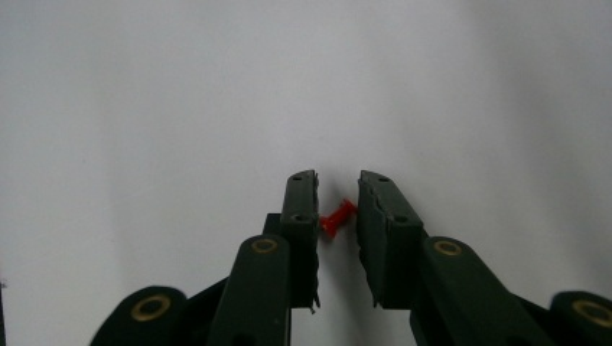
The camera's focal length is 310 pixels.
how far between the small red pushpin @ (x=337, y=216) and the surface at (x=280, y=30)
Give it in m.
0.084 m
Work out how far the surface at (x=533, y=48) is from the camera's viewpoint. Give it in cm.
11.6 cm
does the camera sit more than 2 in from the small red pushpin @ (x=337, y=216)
yes
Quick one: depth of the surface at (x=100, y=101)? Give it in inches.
5.4 in
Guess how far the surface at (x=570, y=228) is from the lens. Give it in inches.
4.0 in
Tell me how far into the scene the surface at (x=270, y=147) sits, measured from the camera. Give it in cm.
12.3 cm
